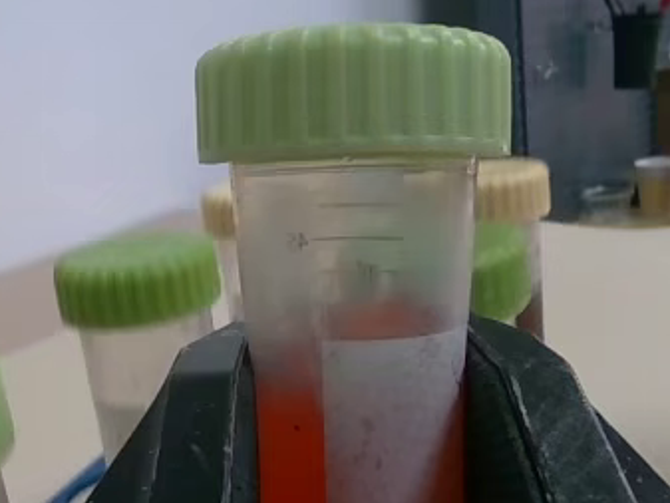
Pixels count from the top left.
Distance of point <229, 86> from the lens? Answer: 7.7 cm
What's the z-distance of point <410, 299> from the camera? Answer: 7.8 cm
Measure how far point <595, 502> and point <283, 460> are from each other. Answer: 3.2 cm
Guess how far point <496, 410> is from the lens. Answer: 7.6 cm
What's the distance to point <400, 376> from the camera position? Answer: 7.8 cm
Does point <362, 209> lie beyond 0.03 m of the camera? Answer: yes
